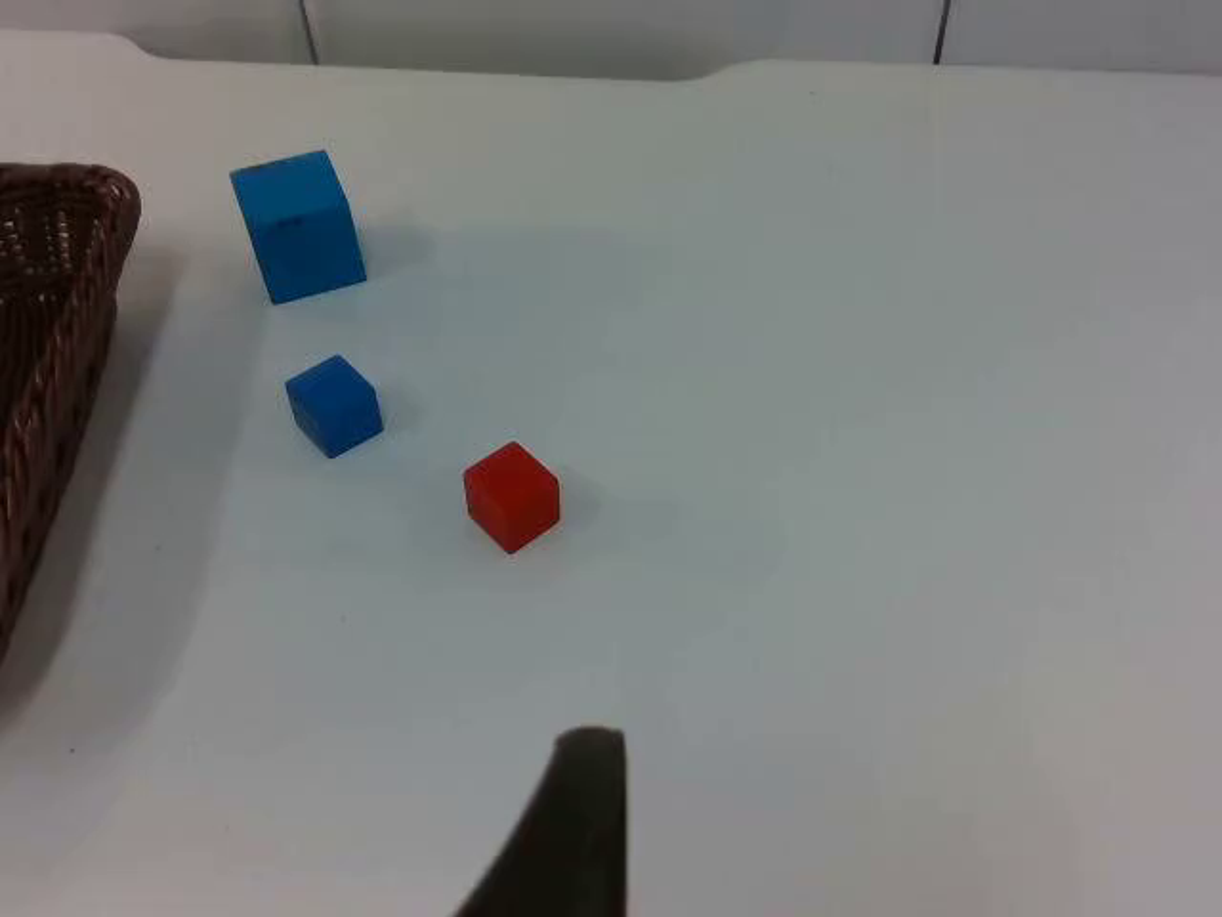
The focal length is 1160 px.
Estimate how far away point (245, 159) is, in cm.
68.1
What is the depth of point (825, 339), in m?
0.567
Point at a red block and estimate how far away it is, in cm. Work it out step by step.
Location: (510, 495)
Edge pixels: (478, 462), (548, 532)
Size in the image = sqrt((548 - 478)^2 + (532 - 462)^2) = 99 px
True size: about 4.3 cm
Distance = focal length * true size / size in the image = 1160 * 4.3 / 99 = 50.4 cm
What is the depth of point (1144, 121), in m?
0.676
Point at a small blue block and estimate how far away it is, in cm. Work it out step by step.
Location: (335, 405)
Edge pixels: (315, 365), (355, 445)
Size in the image = sqrt((355 - 315)^2 + (445 - 365)^2) = 89 px
True size: about 4.0 cm
Distance = focal length * true size / size in the image = 1160 * 4.0 / 89 = 52.1 cm
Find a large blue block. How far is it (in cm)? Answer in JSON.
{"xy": [298, 224], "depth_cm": 56.9}
